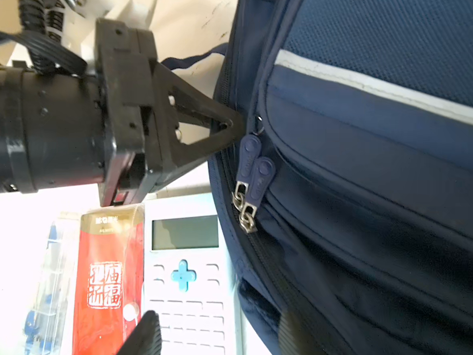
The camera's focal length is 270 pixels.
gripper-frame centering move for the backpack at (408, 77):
4 inches right, 3 inches up
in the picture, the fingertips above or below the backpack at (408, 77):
below
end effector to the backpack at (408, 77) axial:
3 inches
